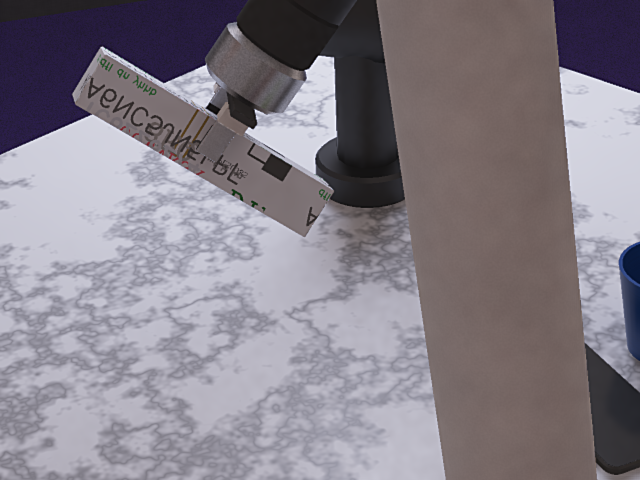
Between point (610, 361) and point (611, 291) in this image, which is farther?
point (611, 291)

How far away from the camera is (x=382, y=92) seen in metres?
1.403

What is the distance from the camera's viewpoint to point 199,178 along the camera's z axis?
4.957 feet

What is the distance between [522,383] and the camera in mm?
595

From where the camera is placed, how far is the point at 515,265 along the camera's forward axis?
1.878 feet

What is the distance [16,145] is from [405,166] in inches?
123.82

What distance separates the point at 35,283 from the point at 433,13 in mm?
883

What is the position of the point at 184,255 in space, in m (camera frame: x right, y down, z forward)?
(-0.132, 0.015, 1.382)

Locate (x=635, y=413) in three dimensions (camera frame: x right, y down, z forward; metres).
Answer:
(0.253, 0.139, 1.142)

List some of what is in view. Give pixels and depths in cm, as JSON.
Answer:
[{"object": "box", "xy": [185, 131], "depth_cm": 102.8}]

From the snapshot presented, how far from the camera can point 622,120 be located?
1.590m

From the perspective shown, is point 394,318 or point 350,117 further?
point 350,117

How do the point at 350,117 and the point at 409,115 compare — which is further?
the point at 350,117

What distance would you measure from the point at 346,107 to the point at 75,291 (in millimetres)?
323

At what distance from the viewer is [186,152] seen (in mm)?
1032

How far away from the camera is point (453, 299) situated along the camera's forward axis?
58.6 cm

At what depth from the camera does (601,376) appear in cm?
118.4

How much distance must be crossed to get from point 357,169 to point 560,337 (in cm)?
85.9
